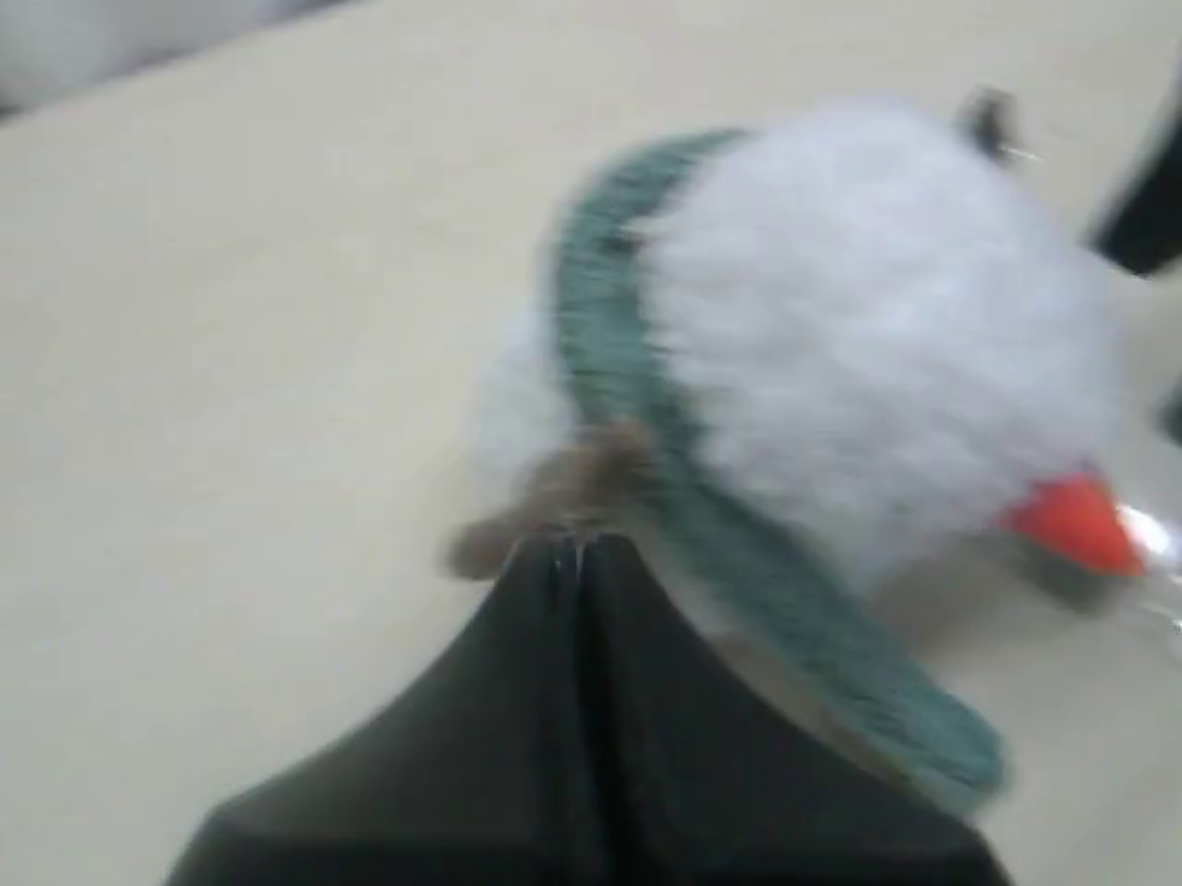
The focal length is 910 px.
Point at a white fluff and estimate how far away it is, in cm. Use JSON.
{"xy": [883, 333], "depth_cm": 19.8}
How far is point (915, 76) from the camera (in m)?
0.51
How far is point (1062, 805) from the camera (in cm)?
28.7
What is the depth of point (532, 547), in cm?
10.9
